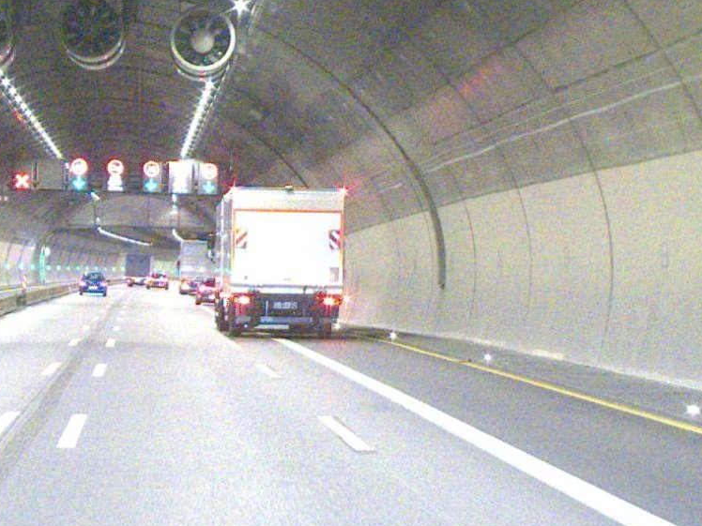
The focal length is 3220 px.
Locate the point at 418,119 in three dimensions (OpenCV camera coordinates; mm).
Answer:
(1546, -3288, 74253)

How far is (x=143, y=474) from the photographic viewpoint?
23.3 m

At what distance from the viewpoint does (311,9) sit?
6983 cm

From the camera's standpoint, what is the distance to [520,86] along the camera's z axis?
5520 centimetres

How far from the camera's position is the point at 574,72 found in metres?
48.3

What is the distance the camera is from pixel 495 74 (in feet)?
185

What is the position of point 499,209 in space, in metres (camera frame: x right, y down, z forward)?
(3.14, -1.12, 68.27)

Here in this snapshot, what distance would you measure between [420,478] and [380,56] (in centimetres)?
4665

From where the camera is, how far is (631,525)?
19.4 meters

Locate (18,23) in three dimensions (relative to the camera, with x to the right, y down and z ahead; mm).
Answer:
(-7488, -5353, 72173)

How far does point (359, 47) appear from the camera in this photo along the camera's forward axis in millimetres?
71281

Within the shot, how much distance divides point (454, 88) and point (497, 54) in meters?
9.31

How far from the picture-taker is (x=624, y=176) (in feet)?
162

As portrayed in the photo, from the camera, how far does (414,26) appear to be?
60464mm
